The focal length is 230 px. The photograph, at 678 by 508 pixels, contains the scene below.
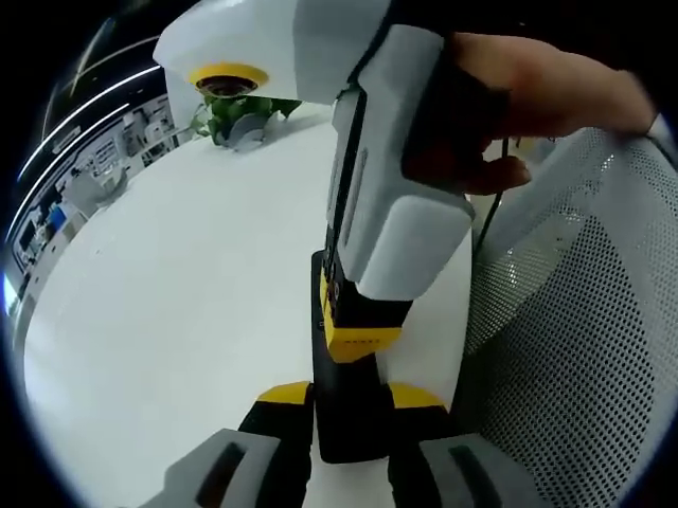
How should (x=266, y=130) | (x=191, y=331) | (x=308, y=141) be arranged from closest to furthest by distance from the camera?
(x=191, y=331) < (x=308, y=141) < (x=266, y=130)

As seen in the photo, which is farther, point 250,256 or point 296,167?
point 296,167

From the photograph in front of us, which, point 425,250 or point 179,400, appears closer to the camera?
point 425,250

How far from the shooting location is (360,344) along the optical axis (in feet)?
0.280

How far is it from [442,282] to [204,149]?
72.8 cm

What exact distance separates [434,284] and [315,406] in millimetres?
124

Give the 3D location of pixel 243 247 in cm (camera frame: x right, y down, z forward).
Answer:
(-10.7, -2.4, 20.3)

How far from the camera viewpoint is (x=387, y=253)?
47 mm

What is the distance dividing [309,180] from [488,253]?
243 mm

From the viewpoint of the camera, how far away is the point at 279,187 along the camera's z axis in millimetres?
279

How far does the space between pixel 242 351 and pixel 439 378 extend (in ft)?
0.427

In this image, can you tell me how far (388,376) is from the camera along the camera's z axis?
4.87 inches

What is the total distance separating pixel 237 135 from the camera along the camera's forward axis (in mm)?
390

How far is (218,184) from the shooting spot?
0.306 m

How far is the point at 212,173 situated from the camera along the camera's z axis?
349mm

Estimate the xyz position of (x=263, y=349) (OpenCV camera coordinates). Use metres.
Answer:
(-0.059, 0.053, 0.136)

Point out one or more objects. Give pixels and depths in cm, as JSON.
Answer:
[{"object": "black remote control", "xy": [337, 407], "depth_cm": 9.3}, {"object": "white desk", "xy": [180, 307], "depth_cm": 15.5}]

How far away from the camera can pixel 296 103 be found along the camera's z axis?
493 mm
